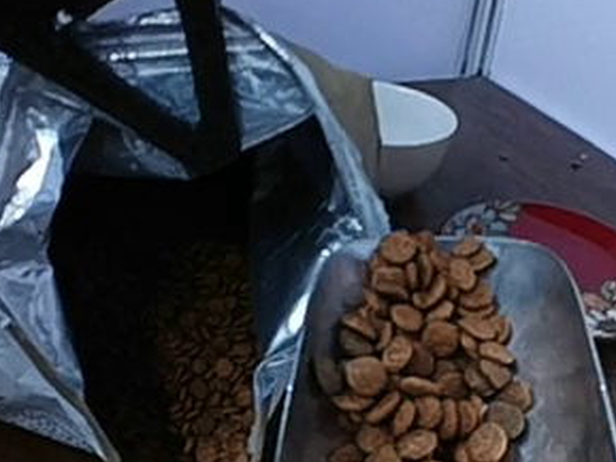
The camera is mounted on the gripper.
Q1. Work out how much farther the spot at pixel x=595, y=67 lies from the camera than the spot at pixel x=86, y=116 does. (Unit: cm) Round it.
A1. Looks like 48 cm.

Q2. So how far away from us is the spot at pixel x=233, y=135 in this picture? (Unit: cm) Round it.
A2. The depth is 21 cm.

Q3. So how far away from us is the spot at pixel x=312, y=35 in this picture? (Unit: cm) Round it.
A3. 76 cm, roughly.

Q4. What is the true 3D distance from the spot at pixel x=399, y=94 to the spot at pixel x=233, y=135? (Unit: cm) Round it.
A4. ~38 cm

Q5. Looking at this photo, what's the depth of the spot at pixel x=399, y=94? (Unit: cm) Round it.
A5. Its depth is about 57 cm.

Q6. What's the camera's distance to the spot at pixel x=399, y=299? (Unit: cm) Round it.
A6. I'd estimate 15 cm.

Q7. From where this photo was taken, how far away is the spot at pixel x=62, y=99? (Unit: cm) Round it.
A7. I'd estimate 21 cm.

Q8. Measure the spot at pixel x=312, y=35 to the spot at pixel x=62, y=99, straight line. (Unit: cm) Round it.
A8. Looks like 58 cm.

